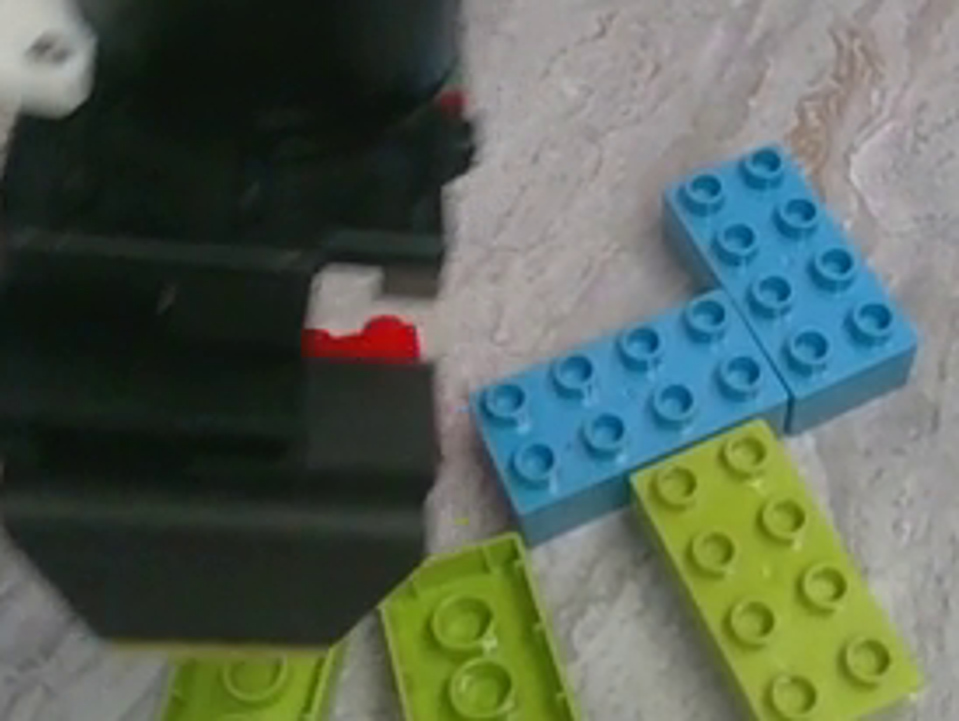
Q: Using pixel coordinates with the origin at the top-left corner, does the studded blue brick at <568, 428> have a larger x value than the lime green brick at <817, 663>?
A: no
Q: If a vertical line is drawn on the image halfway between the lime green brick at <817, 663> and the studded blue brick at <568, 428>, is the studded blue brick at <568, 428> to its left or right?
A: left
